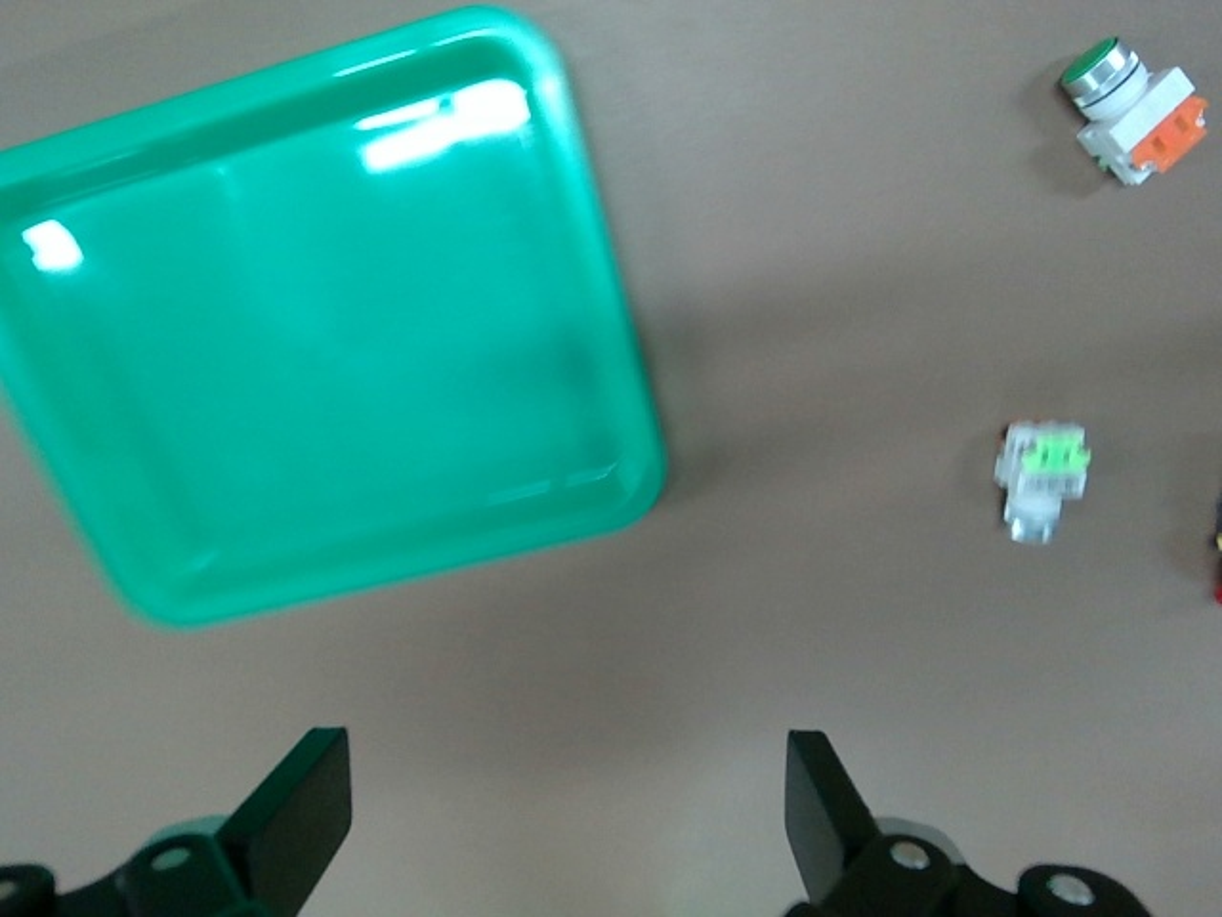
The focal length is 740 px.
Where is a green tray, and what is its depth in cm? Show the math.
Location: (319, 354)
Opposite edges: (16, 408), (610, 250)
Size in the image = sqrt((610 - 16)**2 + (408 - 250)**2) = 615 px
True size ~ 33.0 cm
Distance = focal length * true size / size in the image = 740 * 33.0 / 615 = 39.7 cm
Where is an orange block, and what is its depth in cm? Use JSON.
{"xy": [1180, 128], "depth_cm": 34.5}
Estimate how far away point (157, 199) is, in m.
0.384
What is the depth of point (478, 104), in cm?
36.6
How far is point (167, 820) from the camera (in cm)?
53.4
